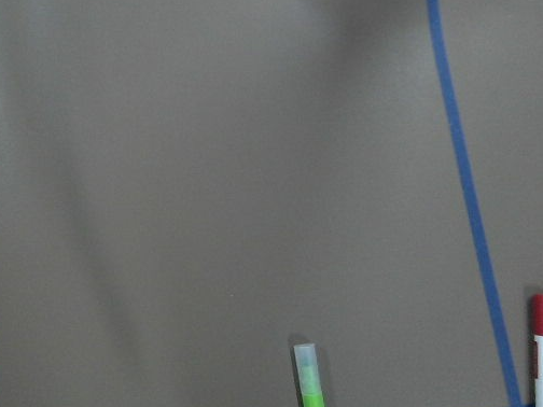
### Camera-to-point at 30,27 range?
about 16.0 inches

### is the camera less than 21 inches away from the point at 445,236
yep

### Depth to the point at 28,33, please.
about 16.0 inches

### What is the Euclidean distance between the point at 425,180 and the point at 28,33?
about 13.6 inches

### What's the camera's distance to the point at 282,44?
about 16.4 inches

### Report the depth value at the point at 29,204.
about 15.3 inches

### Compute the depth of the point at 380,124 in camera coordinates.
about 16.3 inches

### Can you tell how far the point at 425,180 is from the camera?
about 16.2 inches

